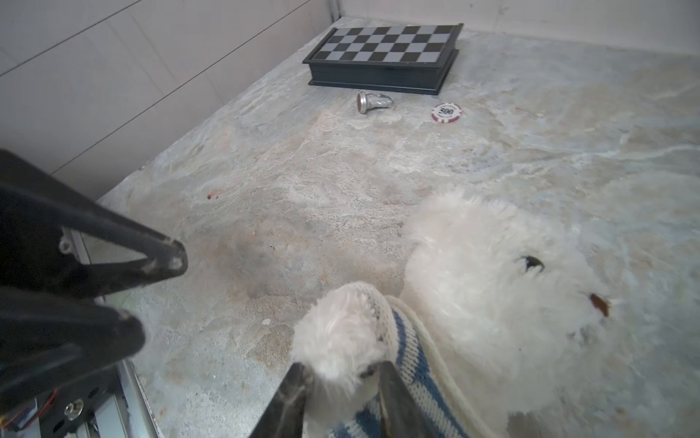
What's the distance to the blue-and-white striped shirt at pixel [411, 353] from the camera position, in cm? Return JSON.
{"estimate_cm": 10.4}
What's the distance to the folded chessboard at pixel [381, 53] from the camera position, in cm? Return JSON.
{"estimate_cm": 40.8}
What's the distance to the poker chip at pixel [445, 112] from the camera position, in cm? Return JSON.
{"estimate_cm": 35.4}
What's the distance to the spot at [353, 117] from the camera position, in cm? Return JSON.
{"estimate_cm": 40.1}
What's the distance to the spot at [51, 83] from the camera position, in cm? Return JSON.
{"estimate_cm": 38.8}
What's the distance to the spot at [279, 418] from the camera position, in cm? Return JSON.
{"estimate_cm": 6.6}
